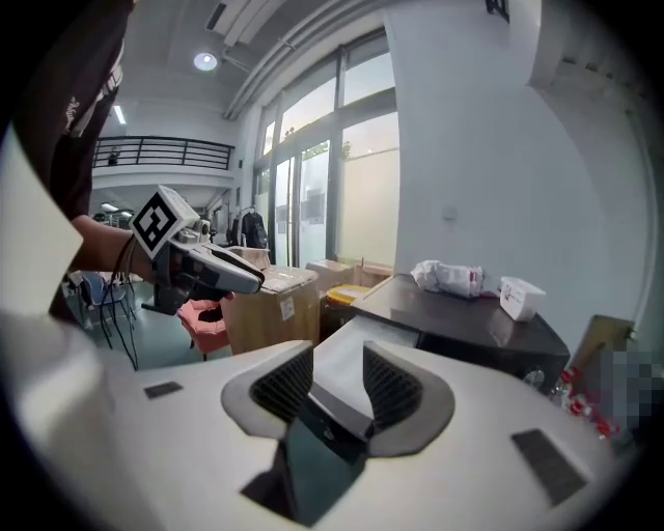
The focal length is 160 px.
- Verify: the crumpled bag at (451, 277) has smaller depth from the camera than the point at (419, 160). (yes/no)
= Yes.
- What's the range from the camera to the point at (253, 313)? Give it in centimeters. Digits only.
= 66.3
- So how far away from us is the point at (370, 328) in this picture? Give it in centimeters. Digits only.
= 38.0
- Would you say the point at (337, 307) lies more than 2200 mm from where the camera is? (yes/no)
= No.
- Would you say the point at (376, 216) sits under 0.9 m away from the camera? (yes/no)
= No.
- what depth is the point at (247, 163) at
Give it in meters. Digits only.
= 3.097
